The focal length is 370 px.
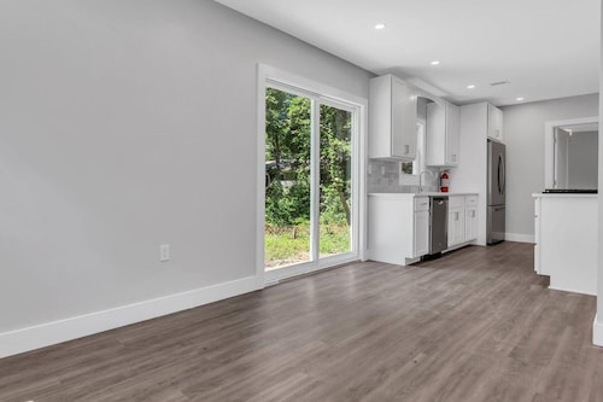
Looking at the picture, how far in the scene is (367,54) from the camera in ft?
14.2

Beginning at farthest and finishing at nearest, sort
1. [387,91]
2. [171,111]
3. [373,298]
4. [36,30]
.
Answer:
1. [387,91]
2. [373,298]
3. [171,111]
4. [36,30]

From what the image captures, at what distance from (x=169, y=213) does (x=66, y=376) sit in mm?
1241

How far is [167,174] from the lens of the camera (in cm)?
272

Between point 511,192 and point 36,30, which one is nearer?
point 36,30

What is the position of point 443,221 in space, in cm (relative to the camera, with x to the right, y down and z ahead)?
(194, 28, 534)

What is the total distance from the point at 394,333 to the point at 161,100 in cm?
232

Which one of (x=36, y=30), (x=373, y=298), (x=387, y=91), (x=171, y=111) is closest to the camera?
(x=36, y=30)

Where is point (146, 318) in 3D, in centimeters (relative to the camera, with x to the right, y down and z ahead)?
(-112, 84, 261)

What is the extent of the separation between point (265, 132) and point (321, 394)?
2.46 m

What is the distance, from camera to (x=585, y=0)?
317 centimetres

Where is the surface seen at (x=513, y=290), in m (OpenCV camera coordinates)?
(1.97, 0.83, 3.69)

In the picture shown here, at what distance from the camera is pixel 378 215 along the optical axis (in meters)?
4.97

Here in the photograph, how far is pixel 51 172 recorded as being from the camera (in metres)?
2.12

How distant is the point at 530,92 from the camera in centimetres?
619

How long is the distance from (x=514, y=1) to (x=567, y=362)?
2720 millimetres

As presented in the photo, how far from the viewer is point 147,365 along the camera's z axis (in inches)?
77.9

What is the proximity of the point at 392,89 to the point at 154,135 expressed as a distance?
329 centimetres

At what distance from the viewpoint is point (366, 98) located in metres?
4.94

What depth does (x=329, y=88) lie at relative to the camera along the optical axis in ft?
14.0

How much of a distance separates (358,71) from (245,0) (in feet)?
7.20

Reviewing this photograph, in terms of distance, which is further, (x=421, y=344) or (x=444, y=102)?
(x=444, y=102)

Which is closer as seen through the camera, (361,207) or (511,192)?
(361,207)
